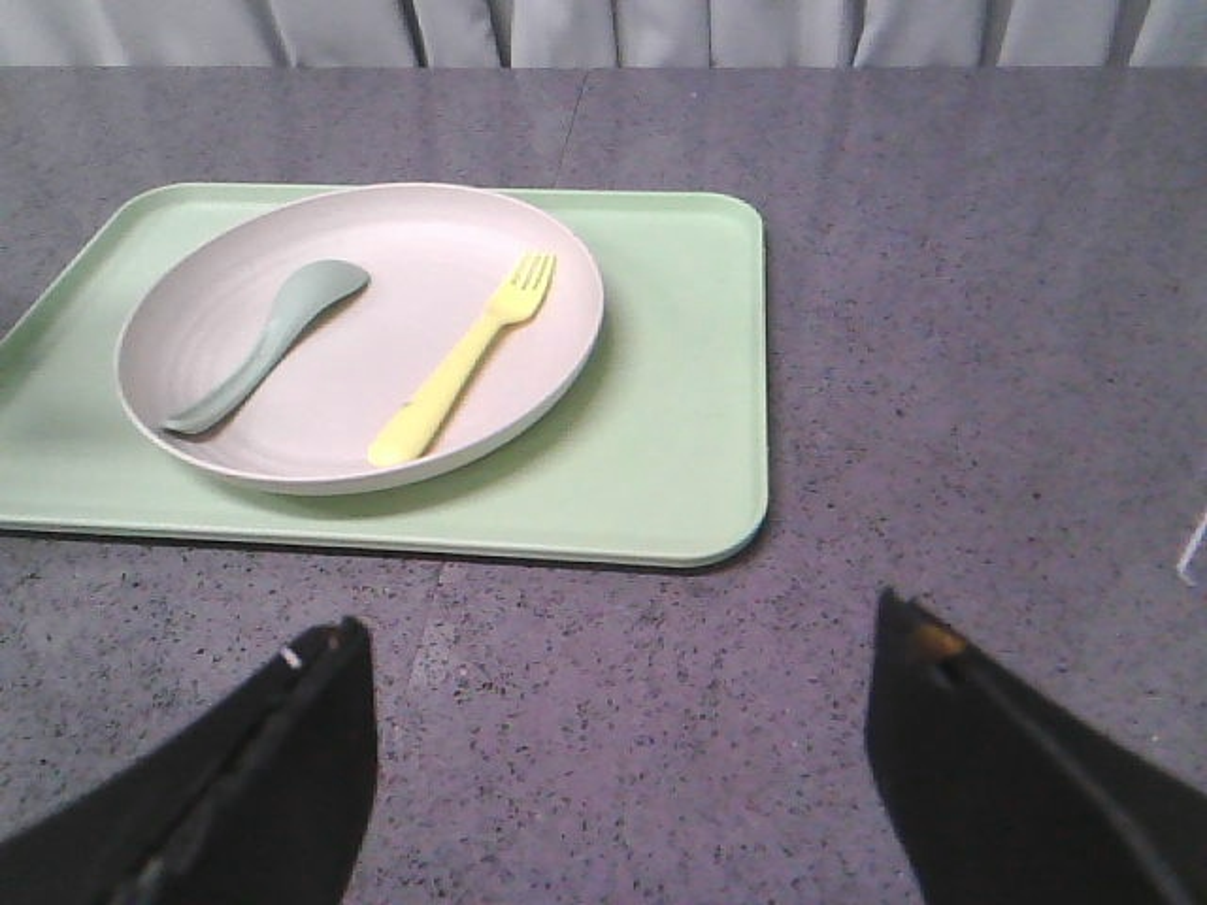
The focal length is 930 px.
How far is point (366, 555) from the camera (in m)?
0.377
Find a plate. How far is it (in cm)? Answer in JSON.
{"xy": [438, 246], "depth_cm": 51.4}
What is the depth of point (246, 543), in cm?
38.5
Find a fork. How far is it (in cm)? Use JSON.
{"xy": [408, 432], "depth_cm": 40.5}
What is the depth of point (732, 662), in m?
0.333
